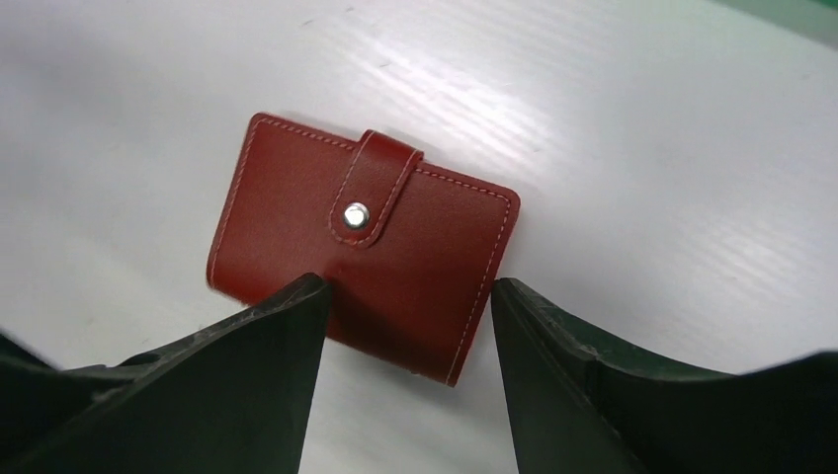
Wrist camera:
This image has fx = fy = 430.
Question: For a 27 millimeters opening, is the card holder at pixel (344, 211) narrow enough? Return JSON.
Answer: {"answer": false}

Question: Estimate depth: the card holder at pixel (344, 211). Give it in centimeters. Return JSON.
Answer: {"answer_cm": 14.6}

